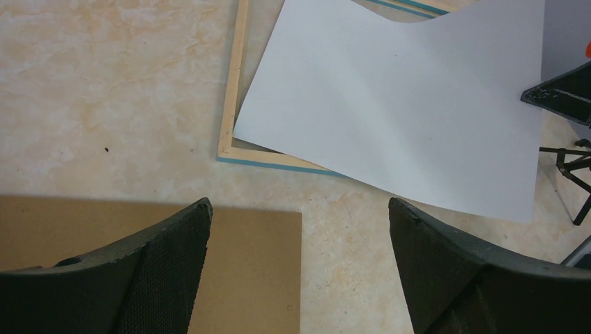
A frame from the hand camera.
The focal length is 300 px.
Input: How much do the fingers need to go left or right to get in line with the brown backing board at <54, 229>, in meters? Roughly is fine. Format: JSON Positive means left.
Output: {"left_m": 0.25}
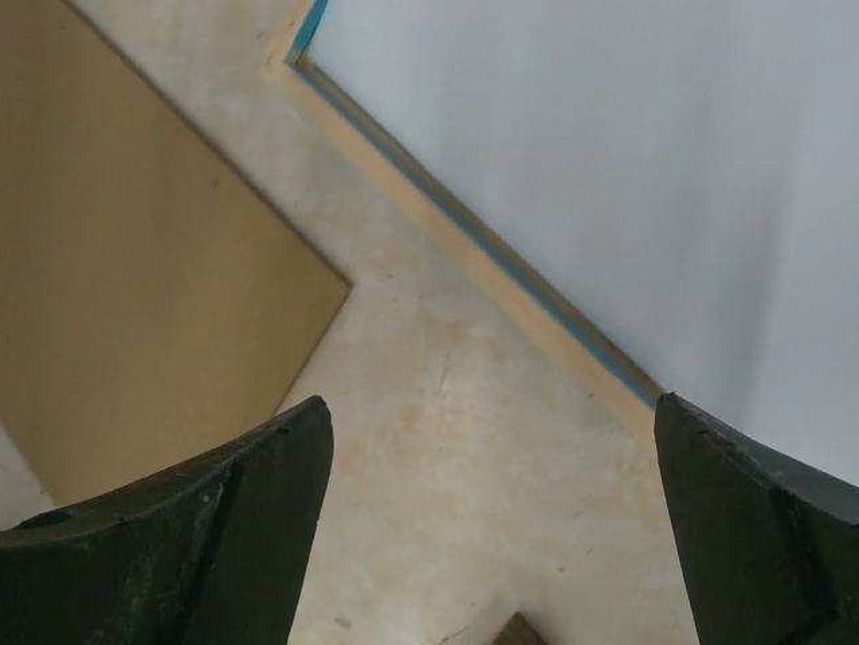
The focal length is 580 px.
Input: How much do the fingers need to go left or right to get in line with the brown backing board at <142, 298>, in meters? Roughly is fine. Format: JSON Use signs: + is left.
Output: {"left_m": 0.24}
